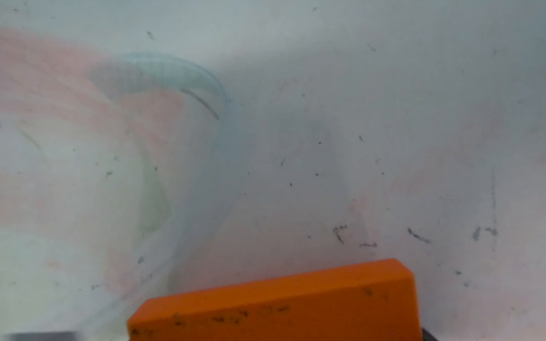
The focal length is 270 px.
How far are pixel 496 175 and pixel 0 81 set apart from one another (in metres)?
0.208

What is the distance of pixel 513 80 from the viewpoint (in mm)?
107

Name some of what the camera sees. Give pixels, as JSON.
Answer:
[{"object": "orange block", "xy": [271, 328]}]

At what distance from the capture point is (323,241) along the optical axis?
10.7cm

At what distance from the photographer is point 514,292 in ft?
0.341

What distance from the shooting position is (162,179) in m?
0.111

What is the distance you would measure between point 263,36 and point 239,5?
0.61 inches

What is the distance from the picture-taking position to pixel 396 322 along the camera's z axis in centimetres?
7.6

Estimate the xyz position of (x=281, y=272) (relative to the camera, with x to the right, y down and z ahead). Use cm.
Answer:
(0.3, 3.9, 10.7)

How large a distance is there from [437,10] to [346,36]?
37mm

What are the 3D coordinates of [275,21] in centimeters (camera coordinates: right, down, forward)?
(0.1, -5.6, 11.2)

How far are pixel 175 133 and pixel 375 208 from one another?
0.086 m

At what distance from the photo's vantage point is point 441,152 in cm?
10.7

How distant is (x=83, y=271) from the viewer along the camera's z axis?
111 mm

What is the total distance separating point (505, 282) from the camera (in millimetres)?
104
